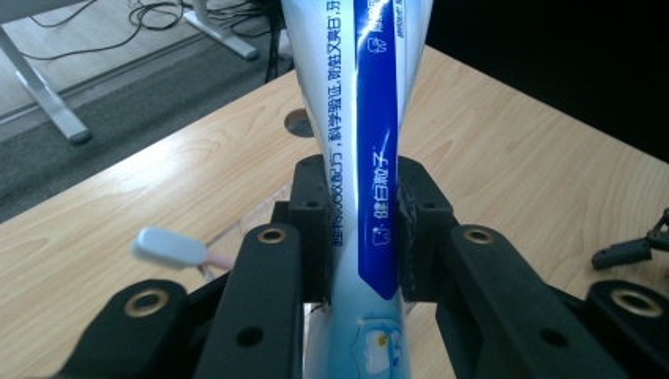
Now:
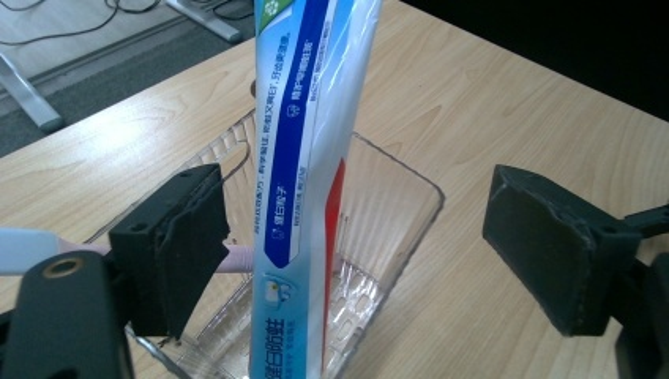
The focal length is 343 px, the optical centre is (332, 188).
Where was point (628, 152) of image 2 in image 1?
[618, 185]
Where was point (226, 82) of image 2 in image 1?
[263, 117]
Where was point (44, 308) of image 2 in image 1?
on the gripper
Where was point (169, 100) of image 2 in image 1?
[214, 133]
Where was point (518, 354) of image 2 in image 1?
hidden
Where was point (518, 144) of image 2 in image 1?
[520, 177]
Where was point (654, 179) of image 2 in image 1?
[640, 210]
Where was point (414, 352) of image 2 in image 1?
[429, 357]
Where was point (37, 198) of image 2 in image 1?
[110, 218]
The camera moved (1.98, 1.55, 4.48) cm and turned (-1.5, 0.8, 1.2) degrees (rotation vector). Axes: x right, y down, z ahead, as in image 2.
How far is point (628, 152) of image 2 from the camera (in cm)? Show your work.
Same point in image 1: (618, 185)
Lens distortion: small
With the camera's turn undone = (618, 185) rotated by (1.5, -0.8, -1.2) degrees = (610, 170)
Shift in x = 610 - 628 = -18 px
Pixels from centre = 610 - 332 = 278 px
Depth = (focal length · move right - pixels from centre · move ahead) / shift = (343 · 1.98 - 278 · 4.48) / (-18) = (679.14 - 1245.44) / (-18) = -566.3 / (-18) = 31.5 cm
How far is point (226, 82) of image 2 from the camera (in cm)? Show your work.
Same point in image 1: (263, 117)
Lens distortion: small
With the camera's turn undone = (263, 117) rotated by (1.5, -0.8, -1.2) degrees = (256, 109)
Shift in x = 256 - 226 = 30 px
Pixels from centre = 256 - 332 = -76 px
Depth = (focal length · move right - pixels from centre · move ahead) / shift = (343 · 1.98 - (-76) · 4.48) / 30 = (679.14 - (-340.48)) / 30 = 1019.62 / 30 = 34.0 cm
